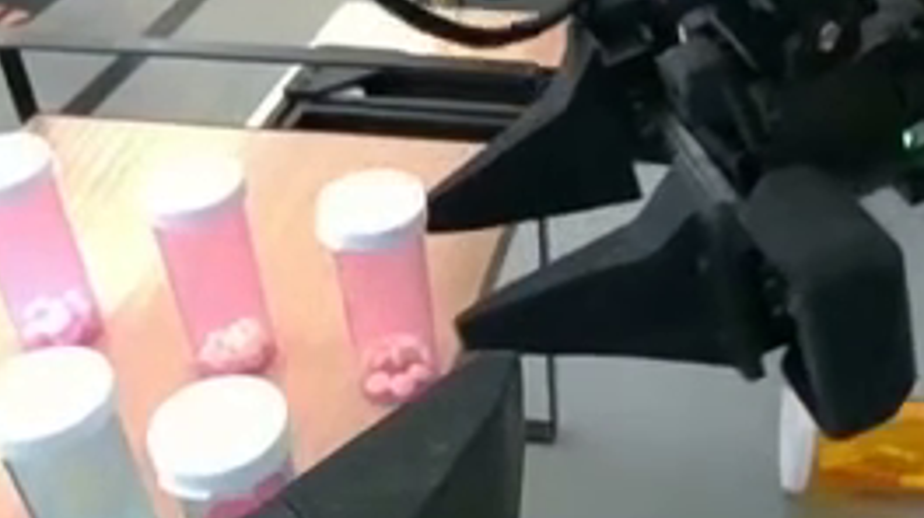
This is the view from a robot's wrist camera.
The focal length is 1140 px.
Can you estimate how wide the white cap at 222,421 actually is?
27 millimetres.
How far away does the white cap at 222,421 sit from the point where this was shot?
227 millimetres.
